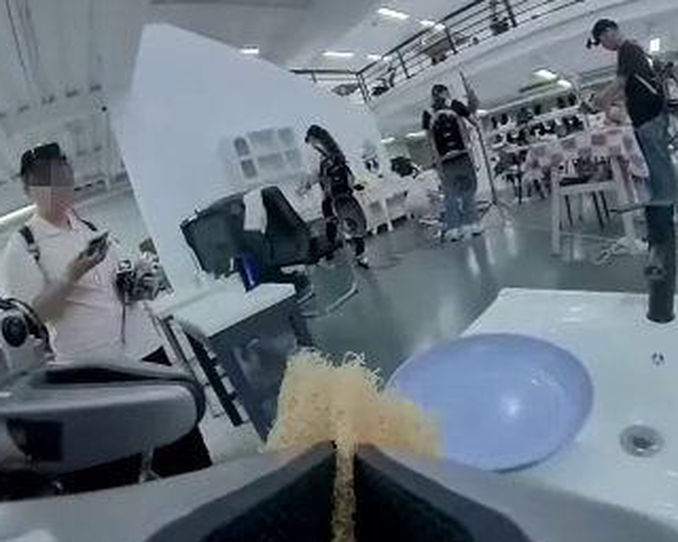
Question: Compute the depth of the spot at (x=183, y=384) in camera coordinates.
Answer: 133 millimeters.

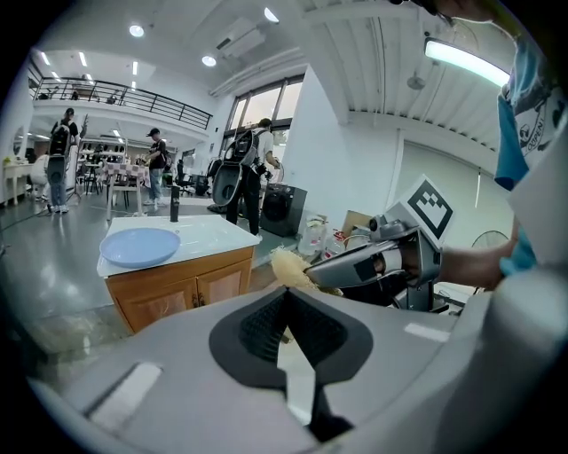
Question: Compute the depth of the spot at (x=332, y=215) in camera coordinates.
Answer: 2397 millimeters.

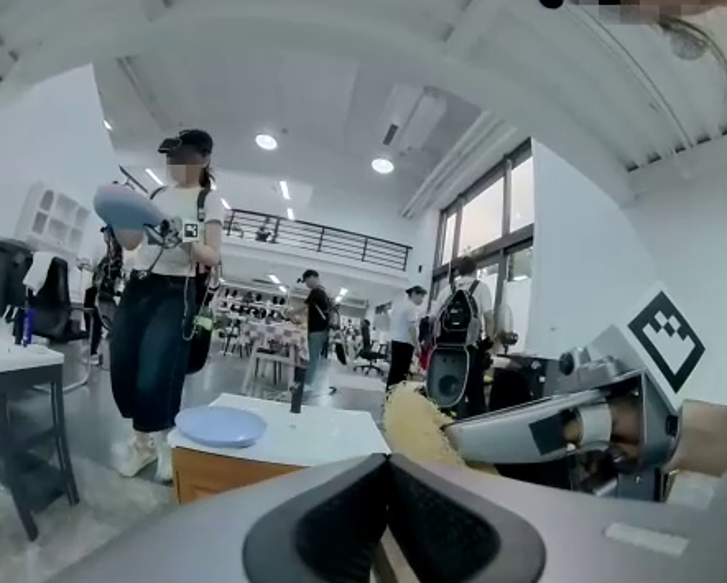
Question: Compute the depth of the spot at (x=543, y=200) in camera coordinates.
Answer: 2570 millimeters.

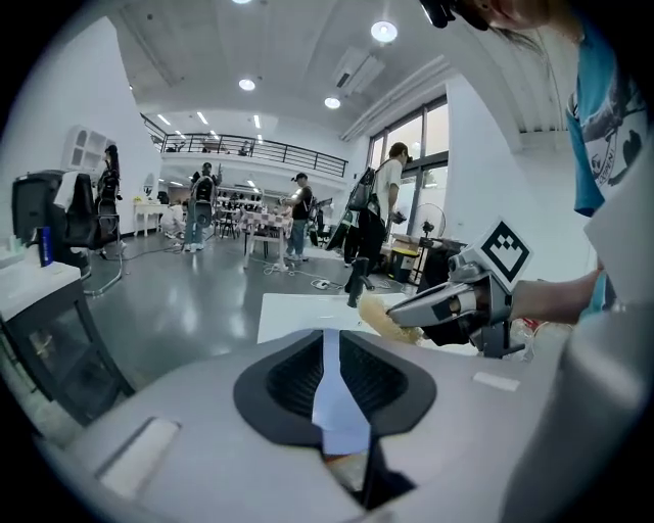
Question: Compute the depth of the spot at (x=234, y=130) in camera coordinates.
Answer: 4034 millimeters.

